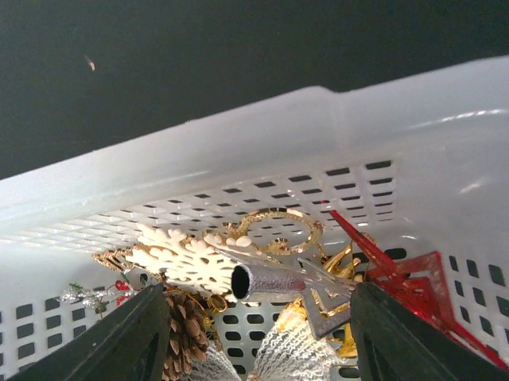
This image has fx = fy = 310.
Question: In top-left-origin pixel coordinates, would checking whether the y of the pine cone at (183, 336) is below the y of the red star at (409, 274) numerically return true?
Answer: no

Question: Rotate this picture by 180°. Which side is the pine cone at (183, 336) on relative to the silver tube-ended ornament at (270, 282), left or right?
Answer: right

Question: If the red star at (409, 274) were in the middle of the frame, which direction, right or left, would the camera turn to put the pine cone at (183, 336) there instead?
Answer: left

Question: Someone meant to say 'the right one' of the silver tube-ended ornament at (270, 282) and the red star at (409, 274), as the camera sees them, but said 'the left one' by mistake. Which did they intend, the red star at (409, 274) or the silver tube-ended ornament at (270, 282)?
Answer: the red star

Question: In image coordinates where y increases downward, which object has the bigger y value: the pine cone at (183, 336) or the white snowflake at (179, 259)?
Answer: the pine cone

